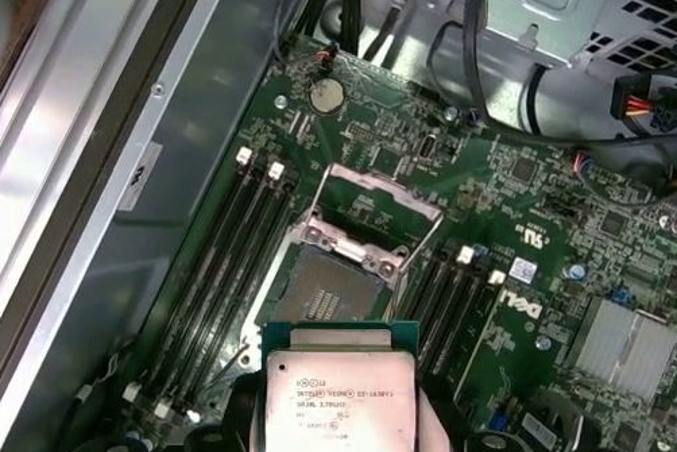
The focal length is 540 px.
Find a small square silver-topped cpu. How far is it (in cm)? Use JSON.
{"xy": [340, 412], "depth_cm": 14.5}
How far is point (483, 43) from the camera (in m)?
0.330
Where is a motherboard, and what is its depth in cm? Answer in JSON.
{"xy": [362, 200], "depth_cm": 31.5}
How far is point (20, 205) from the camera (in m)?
0.351
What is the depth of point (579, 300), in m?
0.302
